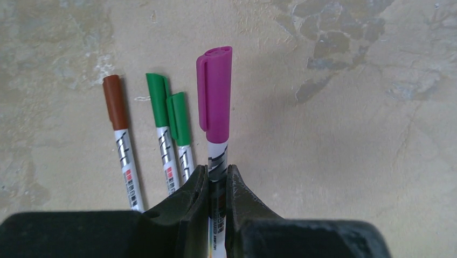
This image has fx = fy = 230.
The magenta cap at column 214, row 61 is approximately 1.3 cm in width.
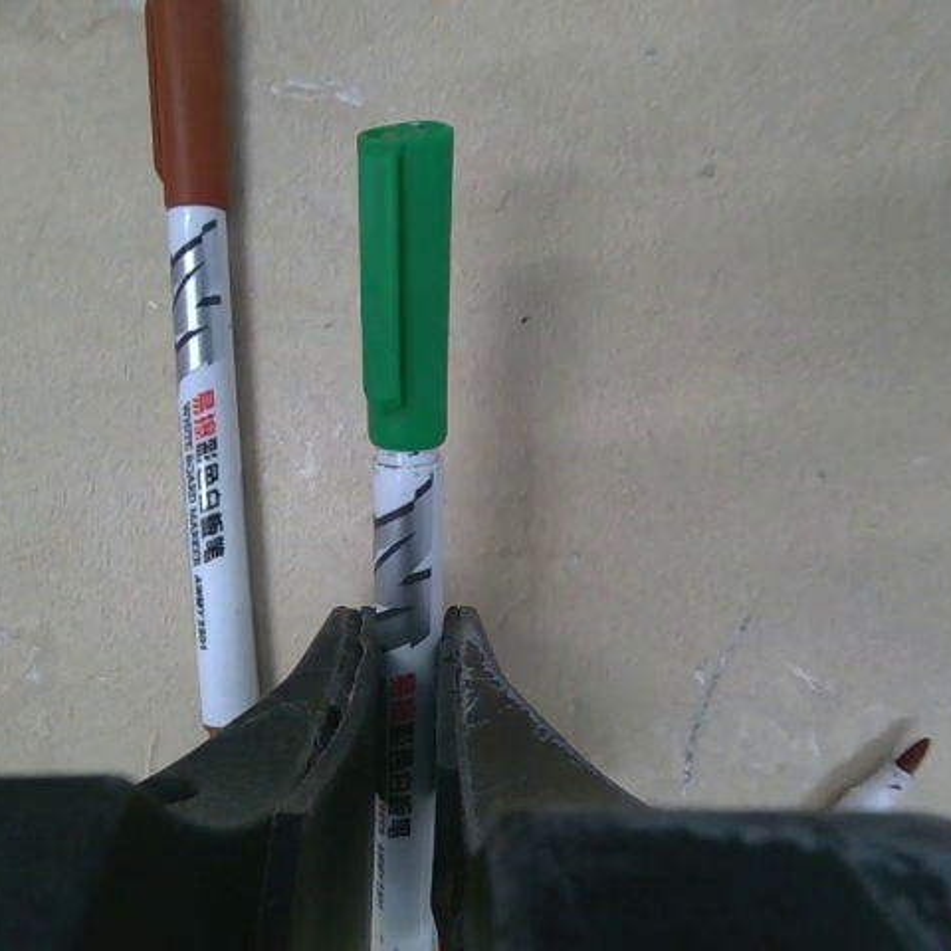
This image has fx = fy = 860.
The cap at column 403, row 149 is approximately 1.1 cm in width.
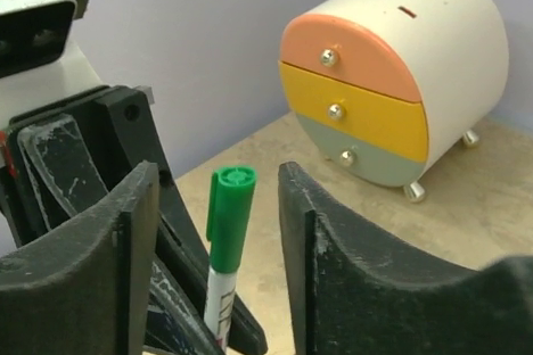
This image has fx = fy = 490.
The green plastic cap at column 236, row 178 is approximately 1.3 cm in width.
